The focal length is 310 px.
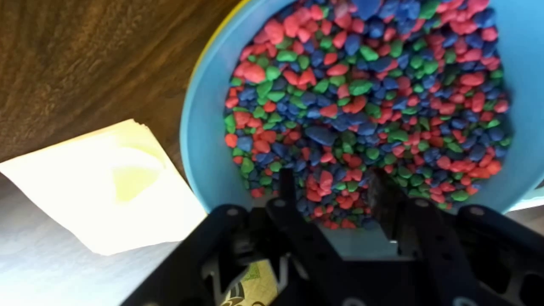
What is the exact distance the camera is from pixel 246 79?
0.481ft

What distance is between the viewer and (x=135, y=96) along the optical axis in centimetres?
20.1

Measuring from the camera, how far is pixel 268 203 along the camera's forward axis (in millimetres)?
126

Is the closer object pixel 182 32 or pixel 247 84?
pixel 247 84

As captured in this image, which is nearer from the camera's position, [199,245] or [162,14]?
[199,245]

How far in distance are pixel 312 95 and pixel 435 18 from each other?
0.200 feet

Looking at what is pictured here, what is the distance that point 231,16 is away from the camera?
10.9 cm

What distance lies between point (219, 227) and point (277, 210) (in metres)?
0.024

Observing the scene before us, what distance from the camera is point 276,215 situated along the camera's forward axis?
0.384ft

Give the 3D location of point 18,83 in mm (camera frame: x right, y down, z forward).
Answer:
(-159, -44, 194)

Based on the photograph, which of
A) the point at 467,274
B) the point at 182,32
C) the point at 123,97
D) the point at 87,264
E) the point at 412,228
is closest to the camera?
the point at 467,274

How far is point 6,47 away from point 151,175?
4.51 inches

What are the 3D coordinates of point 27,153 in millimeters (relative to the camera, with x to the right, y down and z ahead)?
(-180, -1, 228)

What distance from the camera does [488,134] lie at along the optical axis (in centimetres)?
16.3

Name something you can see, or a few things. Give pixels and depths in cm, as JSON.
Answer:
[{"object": "content", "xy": [361, 98], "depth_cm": 15.1}, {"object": "blue bowl", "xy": [208, 140], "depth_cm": 15.4}]

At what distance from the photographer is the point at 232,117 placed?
0.533 feet

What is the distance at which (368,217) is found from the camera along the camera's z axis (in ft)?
0.662

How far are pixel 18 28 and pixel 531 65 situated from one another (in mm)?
259
